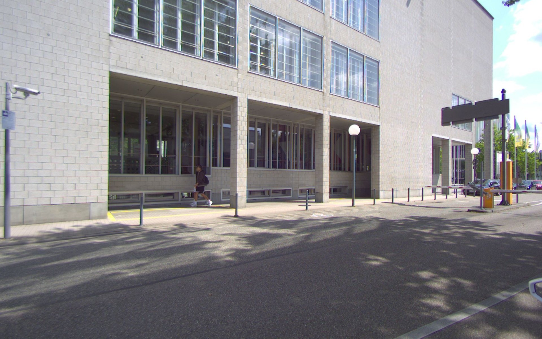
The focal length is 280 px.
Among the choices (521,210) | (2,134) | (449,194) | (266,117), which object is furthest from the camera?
(449,194)

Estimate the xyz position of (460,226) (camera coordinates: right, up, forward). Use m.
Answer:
(5.26, -1.48, 7.81)

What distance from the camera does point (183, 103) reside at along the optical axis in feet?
45.4

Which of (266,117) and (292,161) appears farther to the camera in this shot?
(292,161)

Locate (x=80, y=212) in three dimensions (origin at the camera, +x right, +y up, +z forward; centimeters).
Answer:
(-612, -125, 882)

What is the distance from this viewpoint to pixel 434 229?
23.7ft

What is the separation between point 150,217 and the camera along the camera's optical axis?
8.68m

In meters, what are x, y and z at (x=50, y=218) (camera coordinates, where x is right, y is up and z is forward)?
(-6.56, -1.32, 8.18)

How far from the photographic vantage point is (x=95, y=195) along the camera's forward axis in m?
9.05

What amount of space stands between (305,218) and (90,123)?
7.56 meters

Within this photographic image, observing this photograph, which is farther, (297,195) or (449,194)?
(449,194)

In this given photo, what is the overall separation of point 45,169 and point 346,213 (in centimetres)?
977

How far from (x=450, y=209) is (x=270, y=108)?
417 inches

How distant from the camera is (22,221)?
7494mm

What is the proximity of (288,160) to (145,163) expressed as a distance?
832 centimetres

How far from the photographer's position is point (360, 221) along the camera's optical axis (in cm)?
847

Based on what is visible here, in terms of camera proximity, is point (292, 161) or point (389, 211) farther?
point (292, 161)

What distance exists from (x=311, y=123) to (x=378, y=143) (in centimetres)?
467

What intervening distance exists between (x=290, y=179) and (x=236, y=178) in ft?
19.2

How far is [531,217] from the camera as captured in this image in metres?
9.57

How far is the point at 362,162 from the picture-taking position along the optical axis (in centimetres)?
2206

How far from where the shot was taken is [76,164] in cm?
874

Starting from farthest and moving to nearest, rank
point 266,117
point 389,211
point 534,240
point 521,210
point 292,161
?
point 292,161 > point 266,117 > point 521,210 > point 389,211 > point 534,240
